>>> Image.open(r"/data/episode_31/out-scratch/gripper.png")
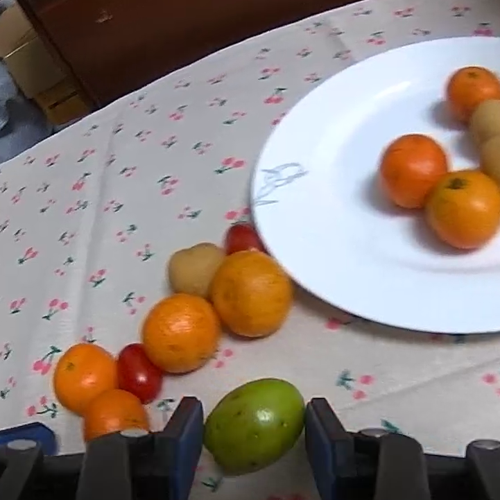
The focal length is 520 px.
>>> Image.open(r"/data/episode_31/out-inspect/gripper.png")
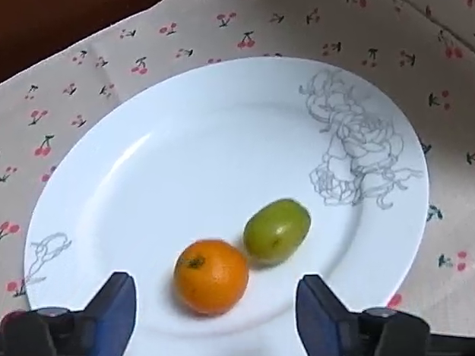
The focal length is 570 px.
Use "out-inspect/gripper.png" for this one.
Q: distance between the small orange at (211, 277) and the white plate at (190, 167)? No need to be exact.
That's roughly 4 inches.
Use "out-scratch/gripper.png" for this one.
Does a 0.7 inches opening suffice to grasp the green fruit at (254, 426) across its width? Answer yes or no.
no
